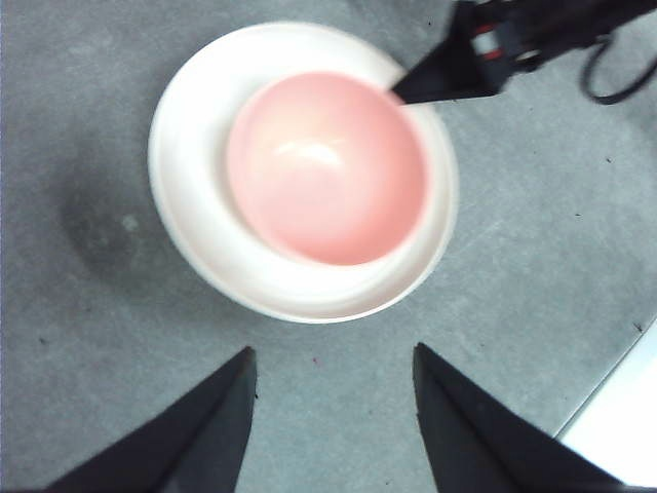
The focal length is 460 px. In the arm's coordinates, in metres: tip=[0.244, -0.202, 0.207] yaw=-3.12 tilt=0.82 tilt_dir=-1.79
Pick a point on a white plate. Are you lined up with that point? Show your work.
White plate: at (199, 105)
Where the gripper would land if lowered vertically: (265, 420)
Error right in the picture ≈ -0.058 m
Error up in the picture ≈ 0.185 m
Picture right, in the arm's axes = (cos(yaw), sin(yaw)) = (cos(-3.12), sin(-3.12)) = (-1.000, -0.022)
Picture up, in the arm's axes = (-sin(yaw), cos(yaw)) = (0.022, -1.000)
Move = error right × picture right + error up × picture up = -0.058 × (-1.000, -0.022) + 0.185 × (0.022, -1.000) = (0.062, -0.184) m
Target = tip + move = (0.244, -0.202) + (0.062, -0.184) = (0.306, -0.386) m
Length of the move = √(0.062² + (-0.184)²) = 0.194 m
Lined up (within 0.02 m)? 0.194 ≥ 0.02, so no
